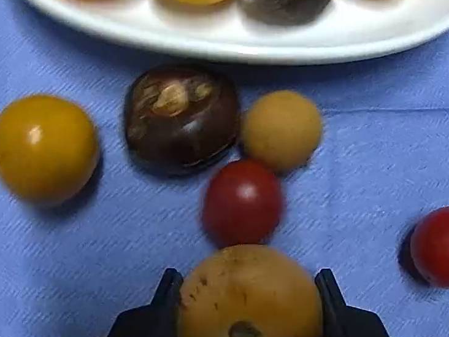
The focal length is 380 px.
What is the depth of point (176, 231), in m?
0.128
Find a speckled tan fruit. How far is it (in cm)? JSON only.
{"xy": [283, 124], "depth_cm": 11.7}
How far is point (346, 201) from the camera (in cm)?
13.9
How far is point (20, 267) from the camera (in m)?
0.119
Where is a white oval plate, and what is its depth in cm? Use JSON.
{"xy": [358, 27], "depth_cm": 14.3}
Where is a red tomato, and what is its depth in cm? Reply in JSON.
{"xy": [242, 201], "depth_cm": 11.2}
